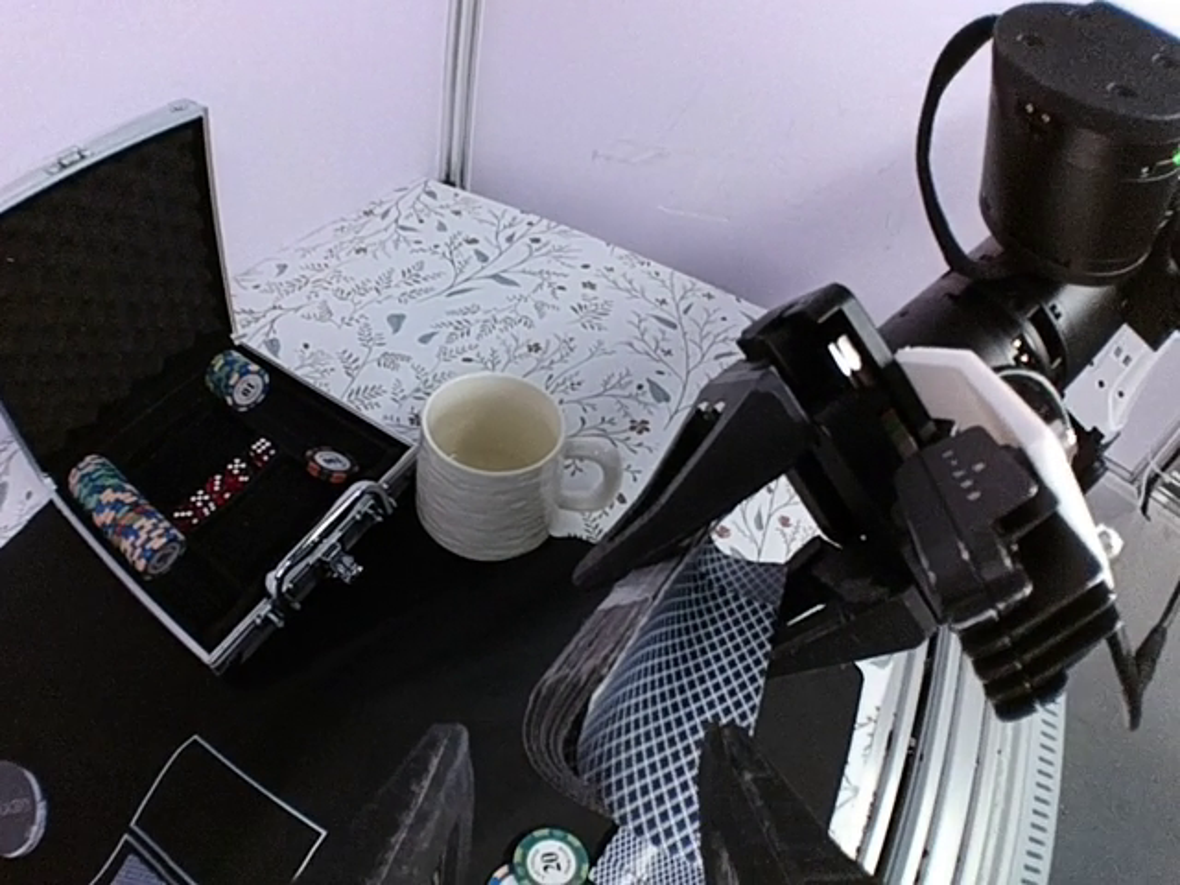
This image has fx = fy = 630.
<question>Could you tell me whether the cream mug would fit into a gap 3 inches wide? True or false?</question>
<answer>False.</answer>
